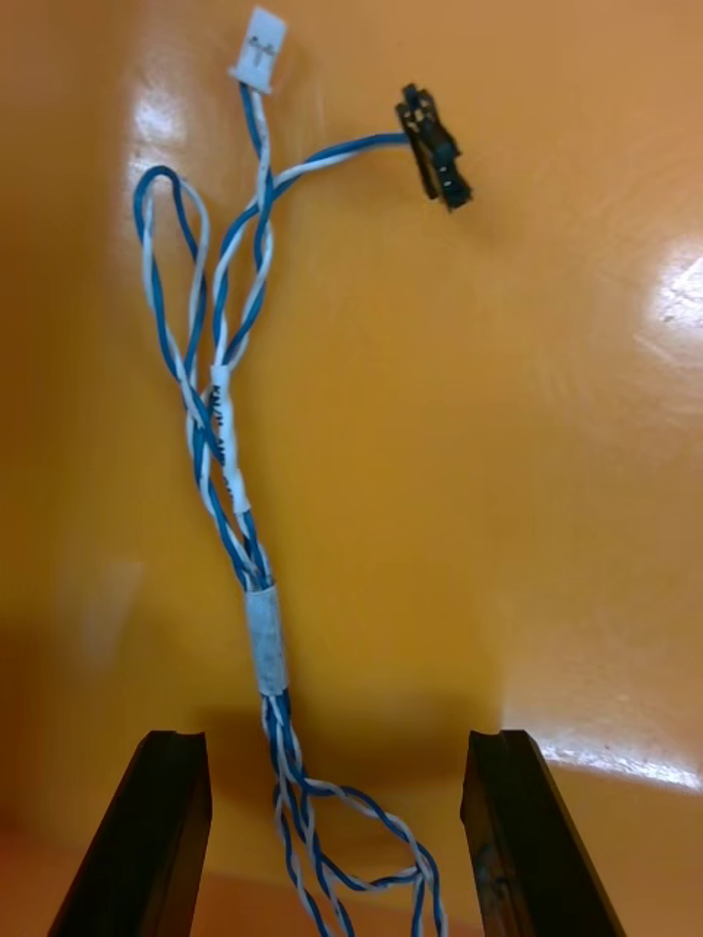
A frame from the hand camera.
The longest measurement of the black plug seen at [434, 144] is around 1.5 centimetres.
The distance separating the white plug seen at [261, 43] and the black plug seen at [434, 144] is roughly 2.8 centimetres.
